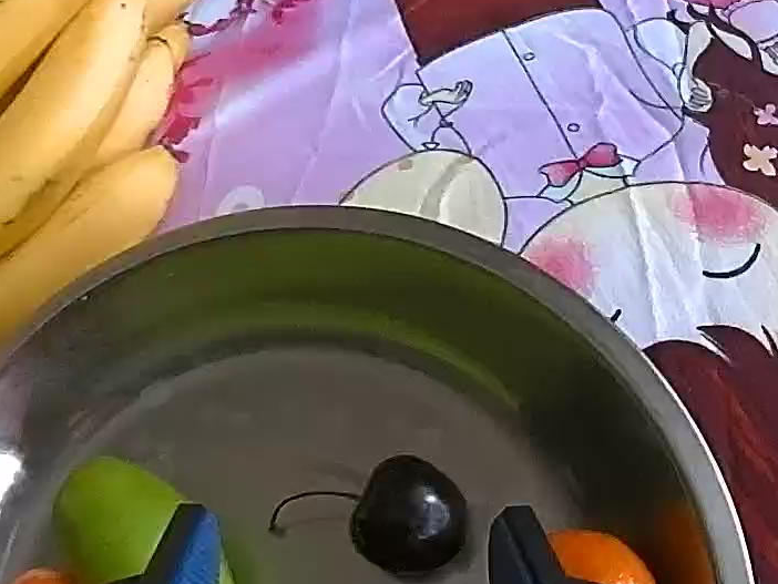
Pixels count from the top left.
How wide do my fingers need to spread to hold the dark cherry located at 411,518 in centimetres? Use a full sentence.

A grasp on the dark cherry located at 411,518 requires a jaw opening of about 2.7 cm.

